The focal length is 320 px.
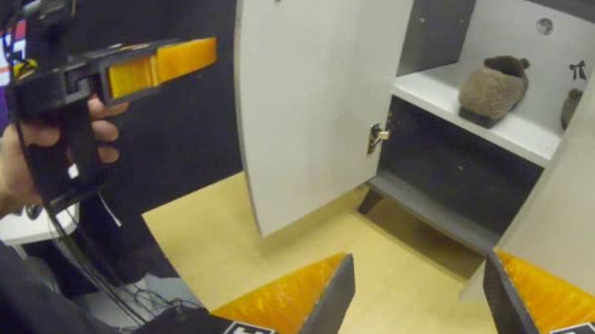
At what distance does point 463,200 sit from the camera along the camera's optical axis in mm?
520

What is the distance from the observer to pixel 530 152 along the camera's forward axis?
31.1 cm

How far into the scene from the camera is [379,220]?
1.993ft

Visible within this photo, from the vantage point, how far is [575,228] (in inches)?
9.25

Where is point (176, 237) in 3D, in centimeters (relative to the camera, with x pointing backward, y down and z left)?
(-60.0, 16.3, 26.4)

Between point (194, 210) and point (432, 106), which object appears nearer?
point (432, 106)

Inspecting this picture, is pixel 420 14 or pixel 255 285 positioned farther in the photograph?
pixel 255 285

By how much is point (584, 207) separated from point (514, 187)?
1.059 ft

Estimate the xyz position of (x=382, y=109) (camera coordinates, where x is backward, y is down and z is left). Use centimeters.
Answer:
(-47.1, -10.4, -13.3)

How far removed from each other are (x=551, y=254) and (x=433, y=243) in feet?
0.906

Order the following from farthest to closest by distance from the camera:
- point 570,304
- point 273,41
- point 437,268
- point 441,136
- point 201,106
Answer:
point 201,106 → point 441,136 → point 437,268 → point 273,41 → point 570,304

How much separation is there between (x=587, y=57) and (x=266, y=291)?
25.54 inches

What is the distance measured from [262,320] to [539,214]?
31.4 centimetres

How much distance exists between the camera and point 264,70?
11.96 inches

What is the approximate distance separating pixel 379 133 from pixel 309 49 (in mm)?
241

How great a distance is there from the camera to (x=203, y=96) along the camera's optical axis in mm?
1122

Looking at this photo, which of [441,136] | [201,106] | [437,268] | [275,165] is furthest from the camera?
[201,106]

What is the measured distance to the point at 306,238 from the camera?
58.8 centimetres

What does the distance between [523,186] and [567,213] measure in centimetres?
31.5

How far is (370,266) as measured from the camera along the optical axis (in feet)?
1.709

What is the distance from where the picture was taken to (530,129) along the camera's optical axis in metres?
0.355

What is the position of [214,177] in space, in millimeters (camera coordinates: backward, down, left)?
(-1341, 56, 373)
